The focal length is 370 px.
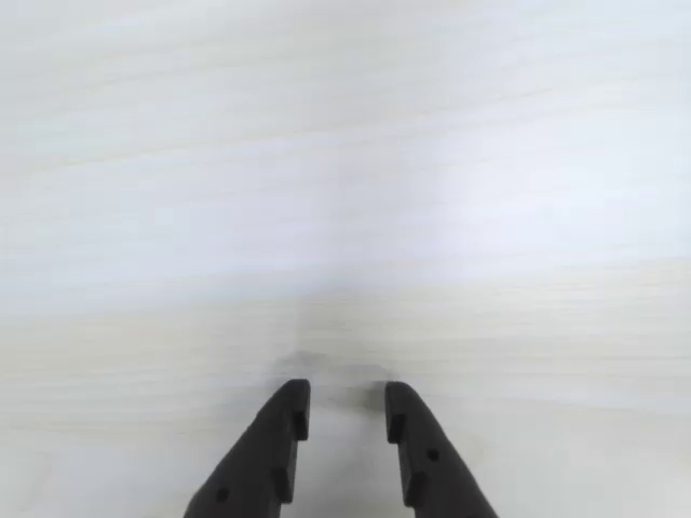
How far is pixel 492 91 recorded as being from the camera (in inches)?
4.92

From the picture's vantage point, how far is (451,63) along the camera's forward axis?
127mm

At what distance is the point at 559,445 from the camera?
0.403 ft

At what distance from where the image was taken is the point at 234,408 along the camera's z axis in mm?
139

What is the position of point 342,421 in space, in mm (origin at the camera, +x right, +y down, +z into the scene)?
(10, 49, 133)

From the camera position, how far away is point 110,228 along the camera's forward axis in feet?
0.476

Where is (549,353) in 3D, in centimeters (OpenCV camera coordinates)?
(7.6, 2.3, 12.3)

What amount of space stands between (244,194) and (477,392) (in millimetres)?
107

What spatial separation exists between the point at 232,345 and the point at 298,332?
0.083 feet

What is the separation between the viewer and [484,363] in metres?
0.126

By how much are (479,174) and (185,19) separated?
0.402 feet

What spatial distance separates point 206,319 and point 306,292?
39 millimetres

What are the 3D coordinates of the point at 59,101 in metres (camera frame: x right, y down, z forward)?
(-0.101, -0.072, 0.149)

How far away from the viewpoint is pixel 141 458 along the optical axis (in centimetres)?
14.4

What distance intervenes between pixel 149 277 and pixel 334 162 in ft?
0.267

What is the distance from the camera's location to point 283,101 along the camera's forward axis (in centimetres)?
13.6

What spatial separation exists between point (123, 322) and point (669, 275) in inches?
7.43

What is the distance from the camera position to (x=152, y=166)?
5.61 inches
